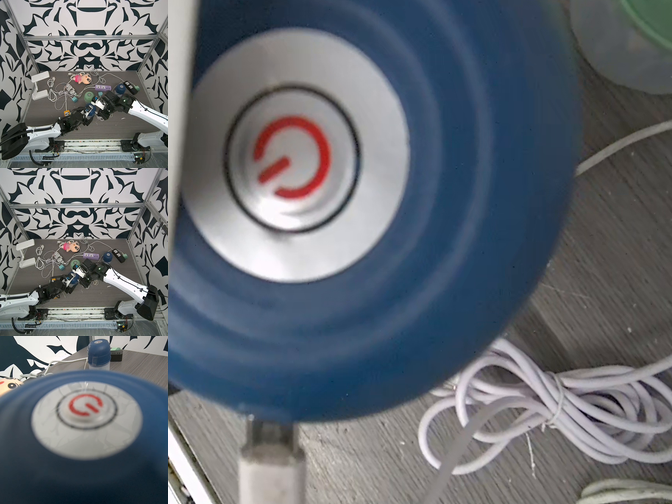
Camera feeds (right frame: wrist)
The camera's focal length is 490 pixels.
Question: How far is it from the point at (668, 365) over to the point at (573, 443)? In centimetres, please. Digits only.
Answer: 5.4

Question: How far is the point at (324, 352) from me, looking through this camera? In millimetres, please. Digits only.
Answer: 65

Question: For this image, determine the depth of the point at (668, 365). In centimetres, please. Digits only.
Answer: 26.2

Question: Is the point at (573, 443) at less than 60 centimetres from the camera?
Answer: Yes.

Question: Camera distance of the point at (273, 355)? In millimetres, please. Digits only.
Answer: 64

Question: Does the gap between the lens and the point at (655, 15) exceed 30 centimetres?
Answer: No.

